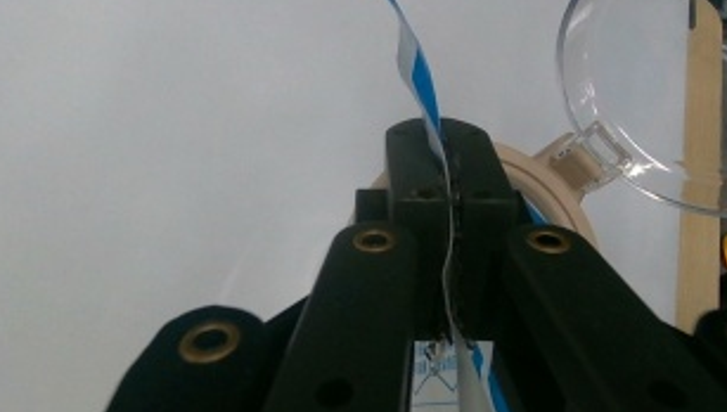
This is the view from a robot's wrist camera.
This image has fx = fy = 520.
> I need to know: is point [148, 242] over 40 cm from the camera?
No
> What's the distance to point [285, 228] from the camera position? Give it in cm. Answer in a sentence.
Point [285, 228] appears at a camera distance of 23.6 cm.
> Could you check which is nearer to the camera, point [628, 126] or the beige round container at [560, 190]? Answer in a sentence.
The nearer to the camera, of point [628, 126] and the beige round container at [560, 190], is the beige round container at [560, 190].
